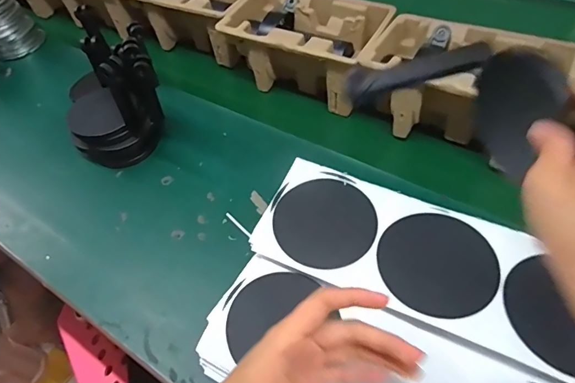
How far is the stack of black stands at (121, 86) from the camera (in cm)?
57.9
